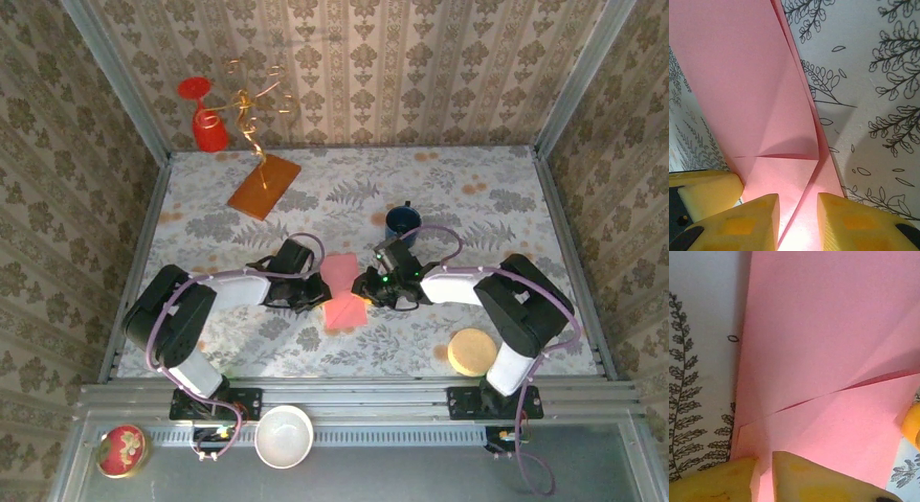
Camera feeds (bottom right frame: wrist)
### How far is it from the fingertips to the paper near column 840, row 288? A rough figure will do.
6 cm

